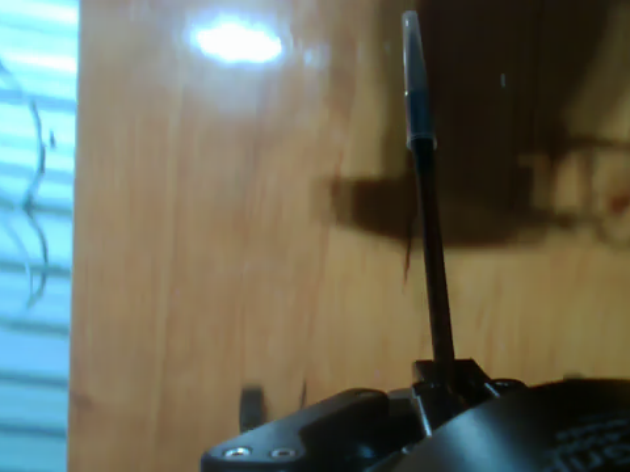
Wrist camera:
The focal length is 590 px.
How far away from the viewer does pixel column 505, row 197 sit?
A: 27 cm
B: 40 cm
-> B
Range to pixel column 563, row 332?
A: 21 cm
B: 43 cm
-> B
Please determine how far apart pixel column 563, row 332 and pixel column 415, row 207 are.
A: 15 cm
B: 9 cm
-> A
